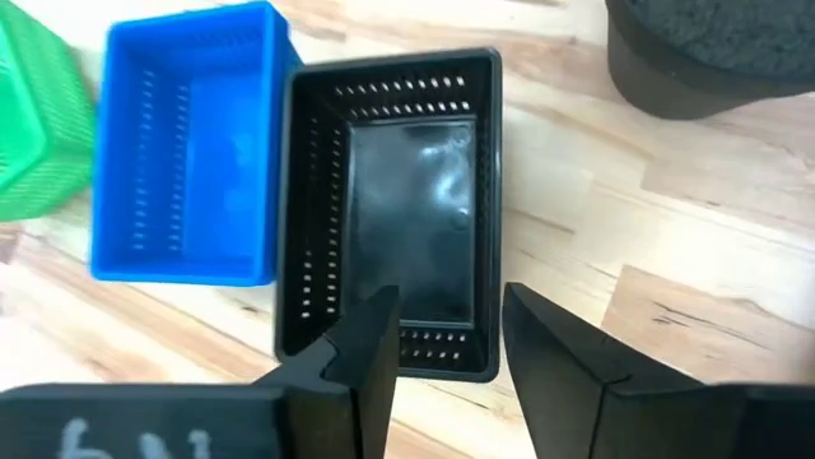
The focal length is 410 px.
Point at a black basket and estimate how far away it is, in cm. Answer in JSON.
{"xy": [391, 165], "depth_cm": 27.0}
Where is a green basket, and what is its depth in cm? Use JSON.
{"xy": [46, 109], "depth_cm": 29.5}
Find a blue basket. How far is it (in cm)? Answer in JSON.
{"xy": [199, 64], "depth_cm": 28.1}
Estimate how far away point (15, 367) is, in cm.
36.3
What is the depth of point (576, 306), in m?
0.242
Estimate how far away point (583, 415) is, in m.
0.064
